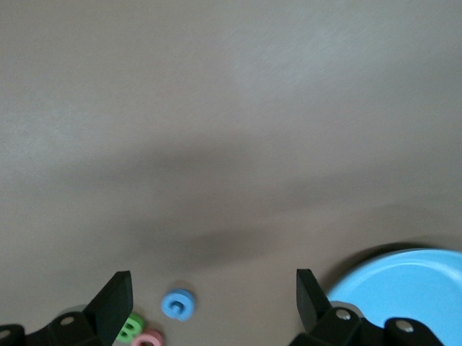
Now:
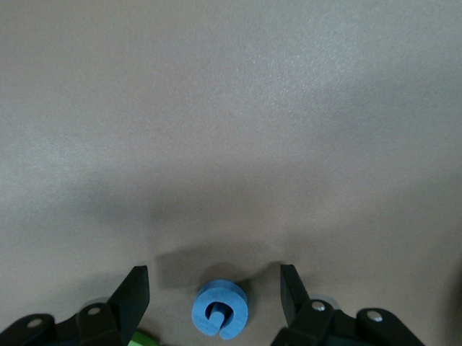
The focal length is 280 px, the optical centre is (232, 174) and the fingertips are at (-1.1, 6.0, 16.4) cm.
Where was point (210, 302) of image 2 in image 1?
[173, 301]
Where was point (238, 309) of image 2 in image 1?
[188, 306]
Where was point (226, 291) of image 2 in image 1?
[183, 297]
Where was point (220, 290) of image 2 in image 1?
[179, 296]
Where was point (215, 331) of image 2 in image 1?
[174, 316]
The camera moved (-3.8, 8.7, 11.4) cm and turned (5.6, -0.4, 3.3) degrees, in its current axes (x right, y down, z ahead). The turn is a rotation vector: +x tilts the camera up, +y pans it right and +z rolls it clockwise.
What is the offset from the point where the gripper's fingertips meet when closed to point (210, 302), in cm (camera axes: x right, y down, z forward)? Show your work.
Same point in image 1: (173, 301)
Lens distortion: small
With the camera's turn undone = (173, 301) rotated by (-5.6, 0.4, -3.3) degrees = (181, 339)
Shift in y = 339 - 302 = 37 px
Pixels from centre = 339 - 174 = 165 px
Depth = (focal length × move down - pixels from centre × move ahead) / shift = (280 × 8.7 - 165 × 11.4) / 37 = (2436 - 1881) / 37 = 555 / 37 = 15.0 cm
Right of the camera = (x - centre x) × depth / focal length = (210 - 232) × 15.0 / 280 = -1.2 cm
Down from the camera = (y - centre y) × depth / focal length = (302 - 174) × 15.0 / 280 = 6.9 cm
Offset = (right, down, depth) - fingertips = (-1.2, 6.9, 15.0) - (-1.1, 6.0, 16.4) = (-0.1, 0.9, -1.4) cm
Is that point where the fingertips would close? yes
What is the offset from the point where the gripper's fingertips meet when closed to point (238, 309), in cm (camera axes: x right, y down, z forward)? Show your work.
Same point in image 1: (188, 306)
Lens distortion: small
With the camera's turn undone = (188, 306) rotated by (-5.6, 0.4, -3.3) degrees = (197, 343)
Shift in x = 197 - 238 = -41 px
Pixels from centre = 197 - 232 = -35 px
Depth = (focal length × move right - pixels from centre × move ahead) / shift = (280 × (-3.8) - (-35) × 11.4) / (-41) = (-1064 - (-399)) / (-41) = -665 / (-41) = 16.2 cm
Right of the camera = (x - centre x) × depth / focal length = (238 - 232) × 16.2 / 280 = 0.3 cm
Down from the camera = (y - centre y) × depth / focal length = (309 - 174) × 16.2 / 280 = 7.8 cm
Offset = (right, down, depth) - fingertips = (0.3, 7.8, 16.2) - (-1.1, 6.0, 16.4) = (1.4, 1.8, -0.2) cm
Is that point where the fingertips would close? no
